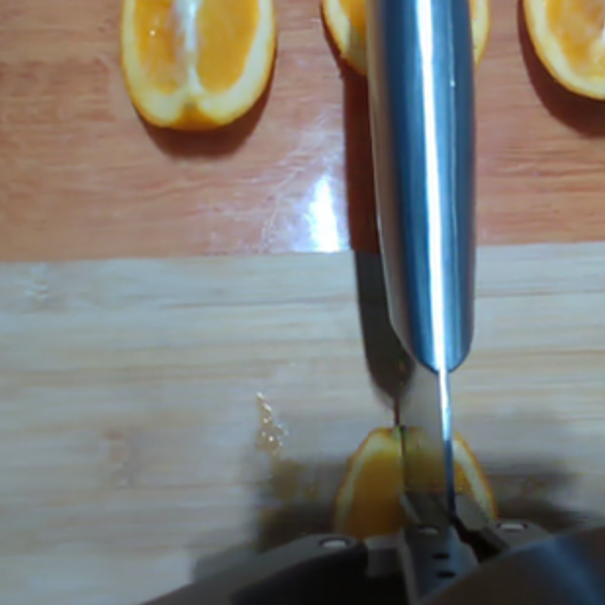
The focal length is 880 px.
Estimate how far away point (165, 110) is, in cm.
27.6
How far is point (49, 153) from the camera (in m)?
0.31
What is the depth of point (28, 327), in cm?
28.7
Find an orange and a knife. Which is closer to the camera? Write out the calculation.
Orange: at (198, 4), depth ≈ 27.5 cm
Knife: at (419, 44), depth ≈ 20.1 cm
Comparison: 20.1 < 27.5
Answer: knife
